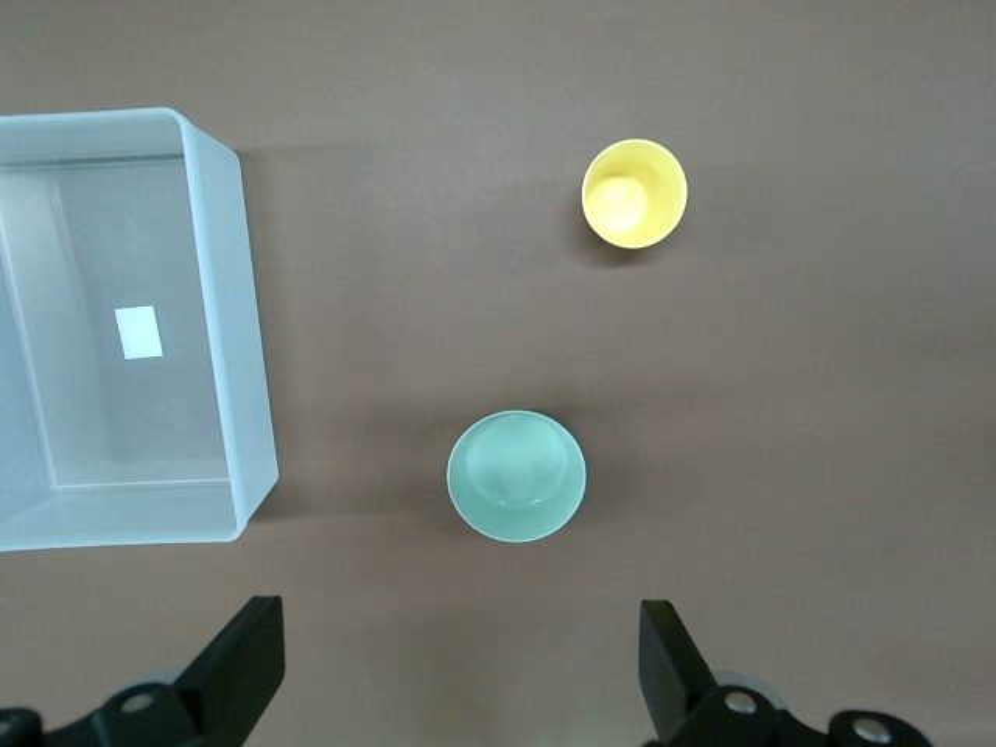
Prompt: Determine how far the end effector tips are from the smooth bright yellow plastic cup.
Response: It measures 43.4 centimetres.

Prompt: Where along the depth axis is the mint-green bowl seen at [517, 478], counting from the camera?
Response: I'd estimate 57.6 centimetres.

Prompt: Left or right of the gripper: the mint-green bowl?
Response: Should be right.

